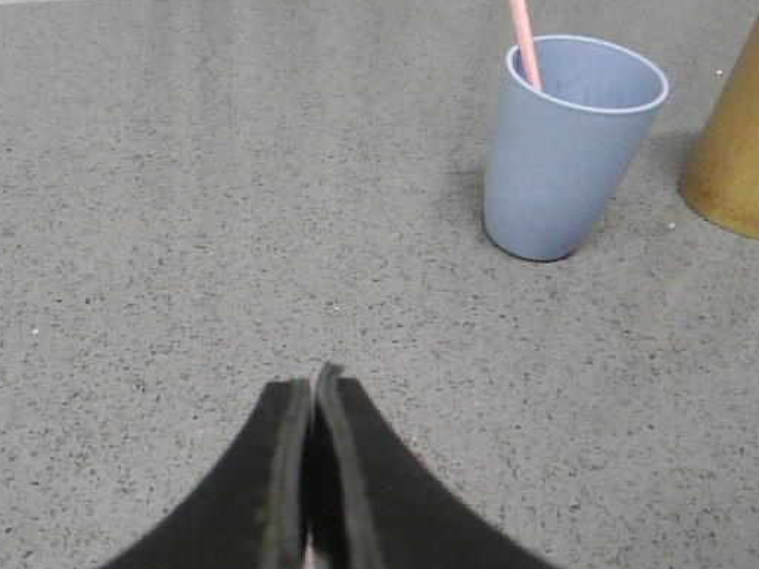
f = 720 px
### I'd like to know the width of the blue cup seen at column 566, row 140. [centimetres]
6.9cm.

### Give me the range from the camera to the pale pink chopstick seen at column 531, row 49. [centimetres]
37.2cm.

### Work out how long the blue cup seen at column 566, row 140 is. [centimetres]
11.8cm.

